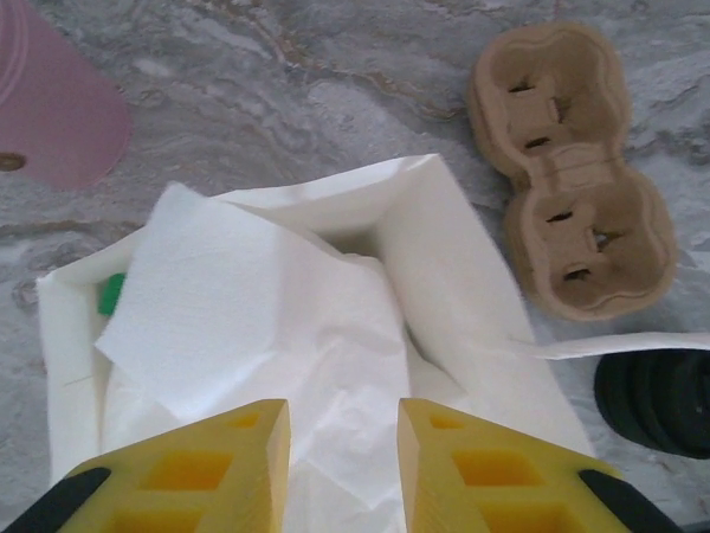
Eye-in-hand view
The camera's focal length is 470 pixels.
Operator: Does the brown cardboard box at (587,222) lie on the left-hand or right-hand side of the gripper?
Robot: Going by the photo, right.
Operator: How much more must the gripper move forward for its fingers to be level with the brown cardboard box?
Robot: 271 millimetres in the pointing direction.
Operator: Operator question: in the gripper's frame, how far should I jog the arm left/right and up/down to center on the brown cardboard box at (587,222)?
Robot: You'd move 193 millimetres right and 65 millimetres down.
